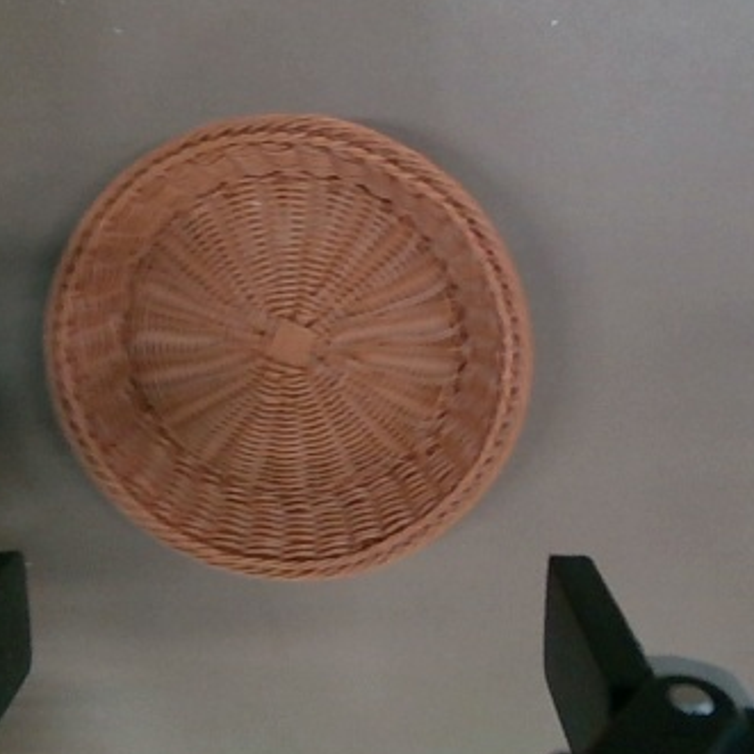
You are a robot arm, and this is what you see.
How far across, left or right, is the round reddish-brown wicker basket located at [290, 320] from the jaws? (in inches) Left 1.2 inches.
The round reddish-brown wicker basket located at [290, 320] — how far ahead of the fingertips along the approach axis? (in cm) 40.2 centimetres.
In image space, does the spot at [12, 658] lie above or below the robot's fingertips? Below.
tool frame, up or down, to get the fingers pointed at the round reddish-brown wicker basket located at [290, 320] Down.
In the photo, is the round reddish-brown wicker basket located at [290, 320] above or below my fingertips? Above.
